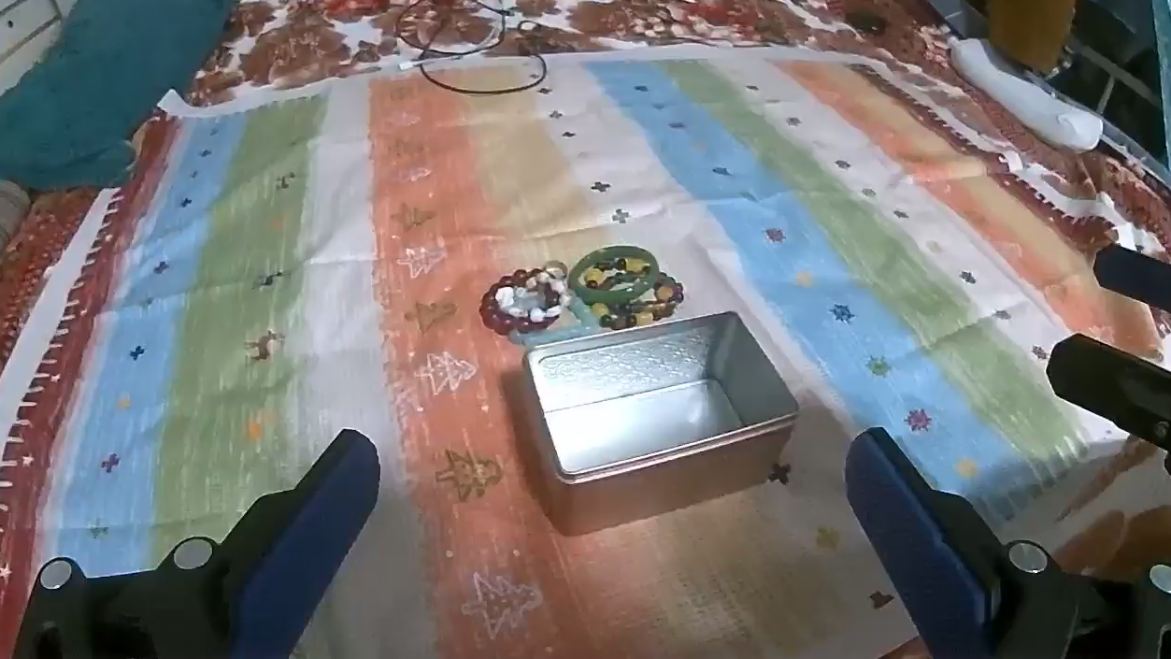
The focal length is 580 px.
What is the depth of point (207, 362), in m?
0.365
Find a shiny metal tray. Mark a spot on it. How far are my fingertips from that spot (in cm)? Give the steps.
Where the fingertips would meet: pixel (612, 426), depth ≈ 13.1 cm
Shiny metal tray: pixel (662, 417), depth ≈ 37.9 cm
Forward = object depth − fingertip depth = 37.9 − 13.1 = 24.8 cm
Right of the fingertips ≈ 3.3 cm
Down from the fingertips ≈ 6.0 cm
Distance = √(forward² + right² + down²) = √(24.8² + 3.3² + 6.0²) = 25.7 cm
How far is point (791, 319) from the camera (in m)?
0.462
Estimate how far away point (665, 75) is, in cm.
83.8
